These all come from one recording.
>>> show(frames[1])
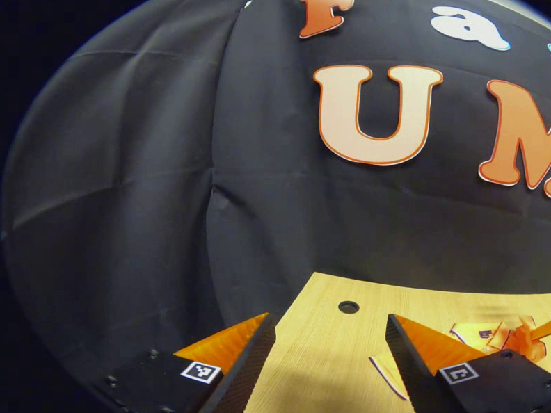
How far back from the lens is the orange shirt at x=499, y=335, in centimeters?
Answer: 22.0
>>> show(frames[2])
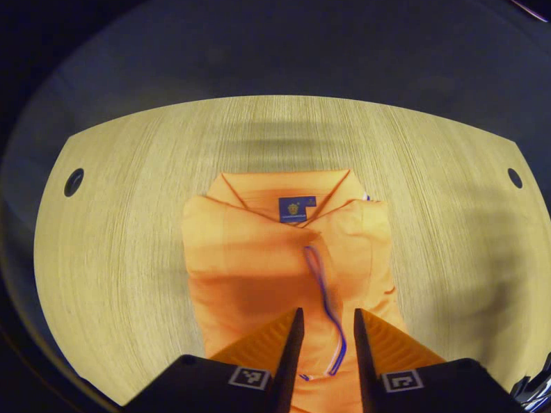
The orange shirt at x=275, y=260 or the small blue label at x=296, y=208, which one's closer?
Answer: orange shirt
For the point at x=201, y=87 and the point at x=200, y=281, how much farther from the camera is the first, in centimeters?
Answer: 6.9
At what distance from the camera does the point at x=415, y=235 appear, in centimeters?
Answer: 22.9
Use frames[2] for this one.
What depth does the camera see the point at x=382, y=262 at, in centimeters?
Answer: 20.8
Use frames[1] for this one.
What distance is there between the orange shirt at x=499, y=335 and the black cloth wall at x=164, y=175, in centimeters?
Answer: 92.4
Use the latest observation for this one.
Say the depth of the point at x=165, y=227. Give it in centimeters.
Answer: 24.6
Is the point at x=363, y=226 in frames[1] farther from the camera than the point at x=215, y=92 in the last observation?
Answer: Yep
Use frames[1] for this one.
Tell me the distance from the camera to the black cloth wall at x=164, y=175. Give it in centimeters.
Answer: 49.9
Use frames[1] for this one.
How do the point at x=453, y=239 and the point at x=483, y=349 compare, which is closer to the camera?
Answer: point at x=483, y=349
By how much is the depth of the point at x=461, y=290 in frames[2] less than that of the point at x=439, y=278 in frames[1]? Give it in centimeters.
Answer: 28.6
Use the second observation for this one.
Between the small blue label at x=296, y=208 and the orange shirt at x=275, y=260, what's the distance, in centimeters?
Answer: 6.8
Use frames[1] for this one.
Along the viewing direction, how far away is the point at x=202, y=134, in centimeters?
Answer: 56.9
